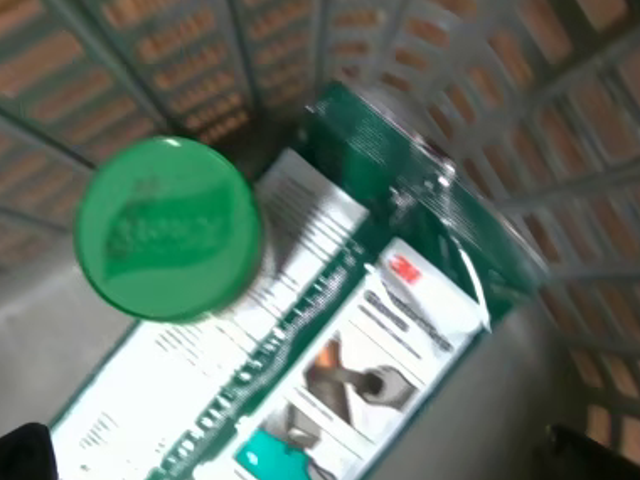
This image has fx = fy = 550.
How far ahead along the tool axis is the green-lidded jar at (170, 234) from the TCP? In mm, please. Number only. 105
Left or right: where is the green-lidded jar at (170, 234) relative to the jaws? left
